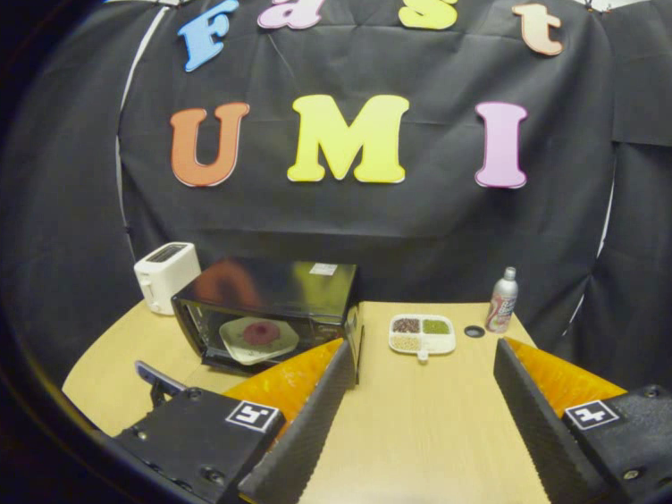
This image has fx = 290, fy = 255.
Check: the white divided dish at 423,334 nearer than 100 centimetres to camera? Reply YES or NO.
YES
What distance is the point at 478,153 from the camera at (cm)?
69.4 centimetres
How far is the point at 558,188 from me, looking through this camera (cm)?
66.2 centimetres
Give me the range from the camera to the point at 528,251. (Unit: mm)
756 millimetres
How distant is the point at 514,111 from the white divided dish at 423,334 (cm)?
75.7 centimetres
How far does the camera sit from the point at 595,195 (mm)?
622 millimetres
